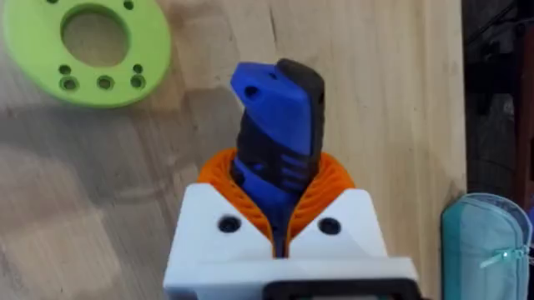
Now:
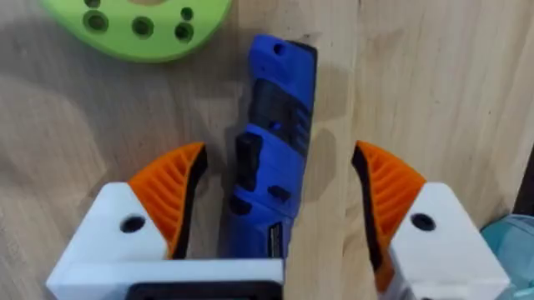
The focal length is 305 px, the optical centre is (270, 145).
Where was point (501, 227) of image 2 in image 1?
[458, 206]
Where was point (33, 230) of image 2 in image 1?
[33, 260]
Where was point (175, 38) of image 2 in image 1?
[132, 87]
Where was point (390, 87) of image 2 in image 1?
hidden
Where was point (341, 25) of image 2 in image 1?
[266, 58]
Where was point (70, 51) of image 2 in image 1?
[52, 109]
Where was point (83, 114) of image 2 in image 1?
[67, 156]
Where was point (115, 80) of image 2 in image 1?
[89, 126]
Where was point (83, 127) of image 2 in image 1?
[67, 166]
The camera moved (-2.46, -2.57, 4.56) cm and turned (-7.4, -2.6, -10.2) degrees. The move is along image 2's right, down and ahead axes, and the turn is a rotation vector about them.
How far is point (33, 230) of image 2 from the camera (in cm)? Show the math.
Match in image 1: (33, 260)
Lens distortion: small
Without the rotation = (33, 260) rotated by (7.4, 2.6, 10.2) degrees = (49, 175)
Shift in y = 175 - 230 = -55 px
Pixels from centre = 175 - 145 = 30 px
Depth = (focal length * move down - pixels from centre * move ahead) / shift = (305 * (-2.57) - 30 * 4.56) / (-55) = (-783.85 - 136.8) / (-55) = -920.65 / (-55) = 16.7 cm
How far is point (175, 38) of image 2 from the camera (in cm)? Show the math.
Match in image 1: (132, 87)
Lens distortion: small
Without the rotation = (132, 87) rotated by (7.4, 2.6, 10.2) degrees = (159, 23)
Shift in x = 159 - 175 = -16 px
Pixels from centre = 159 - 270 = -111 px
Depth = (focal length * move right - pixels from centre * move ahead) / shift = (305 * (-2.46) - (-111) * 4.56) / (-16) = (-750.3 - (-506.16)) / (-16) = -244.14 / (-16) = 15.3 cm
